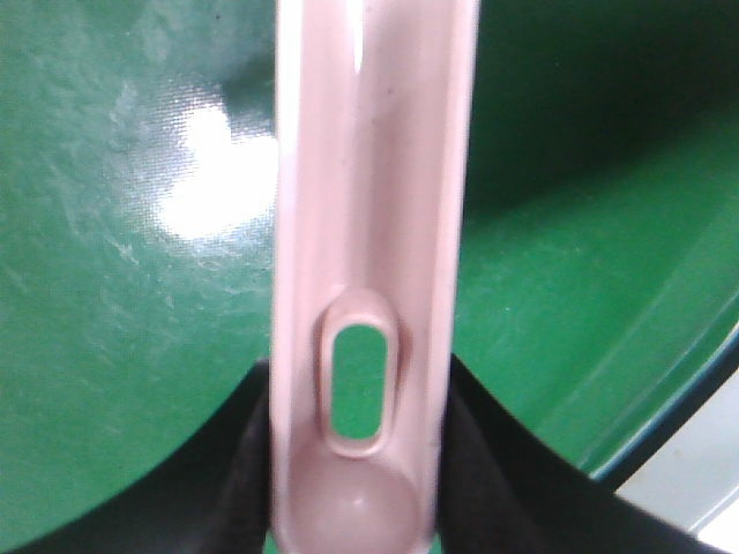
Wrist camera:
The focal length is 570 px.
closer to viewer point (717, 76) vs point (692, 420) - Point (717, 76)
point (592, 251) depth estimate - 180 mm
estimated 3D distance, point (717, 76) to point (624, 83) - 25 mm
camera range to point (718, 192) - 169 mm
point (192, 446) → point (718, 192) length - 164 mm
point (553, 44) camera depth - 155 mm
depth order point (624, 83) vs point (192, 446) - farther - Point (624, 83)
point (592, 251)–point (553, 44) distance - 65 mm
